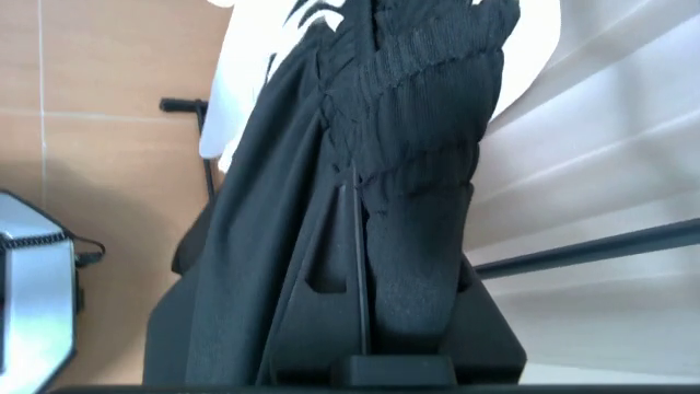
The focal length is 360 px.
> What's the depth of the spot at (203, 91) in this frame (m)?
About 1.317 meters
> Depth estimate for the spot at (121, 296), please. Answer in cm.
About 100.9 centimeters
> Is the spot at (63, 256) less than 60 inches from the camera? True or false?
True
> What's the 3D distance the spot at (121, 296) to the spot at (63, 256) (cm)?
About 29.1 centimeters
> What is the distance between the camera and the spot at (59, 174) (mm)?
About 1004 millimeters
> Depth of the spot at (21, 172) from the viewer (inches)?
About 37.6 inches
